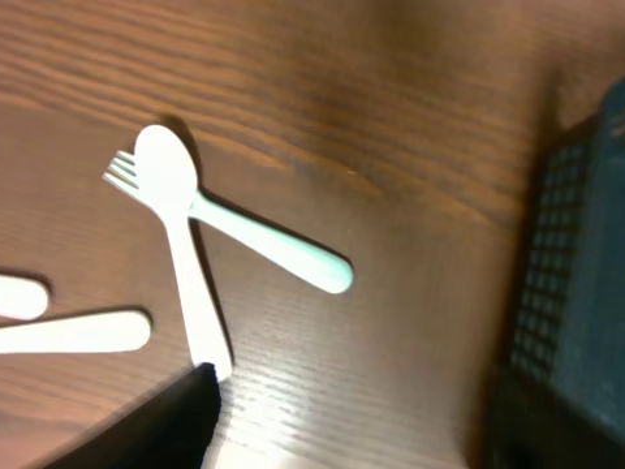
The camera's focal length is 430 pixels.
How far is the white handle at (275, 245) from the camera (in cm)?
26.9
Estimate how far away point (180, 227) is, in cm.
26.3
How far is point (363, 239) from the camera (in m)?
0.274
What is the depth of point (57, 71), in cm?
26.2
